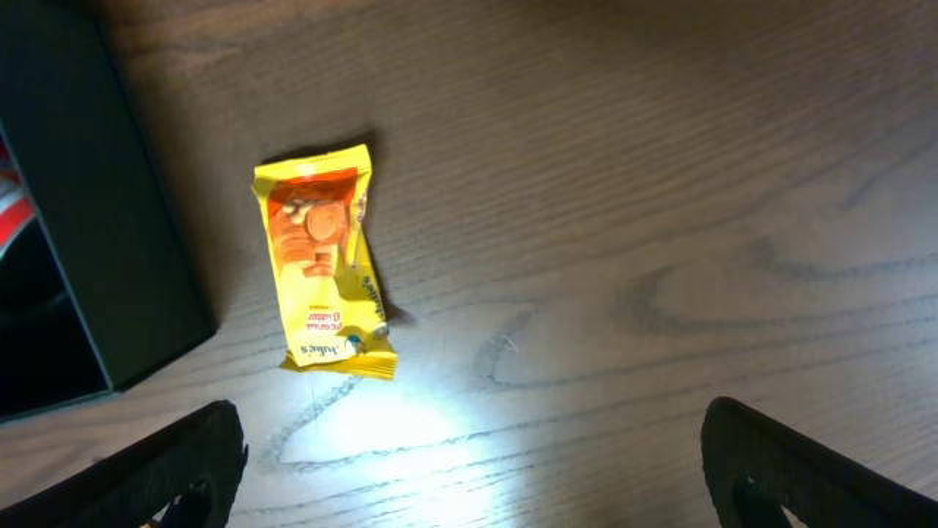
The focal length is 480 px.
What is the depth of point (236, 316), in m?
0.272
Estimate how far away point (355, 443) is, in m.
0.284
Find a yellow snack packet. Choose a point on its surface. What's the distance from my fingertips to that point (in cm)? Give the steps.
Where the fingertips would meet: at (463, 436), depth ≈ 9.5 cm
Yellow snack packet: at (311, 189), depth ≈ 24.0 cm
Ahead = object depth - fingertip depth = 24.0 - 9.5 = 14.5 cm
Right of the fingertips ≈ -7.7 cm
Down from the fingertips ≈ -7.1 cm
Total distance = √(ahead² + right² + down²) = √(14.5² + (-7.7)² + (-7.1)²) = 17.9 cm
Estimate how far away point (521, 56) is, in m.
0.249
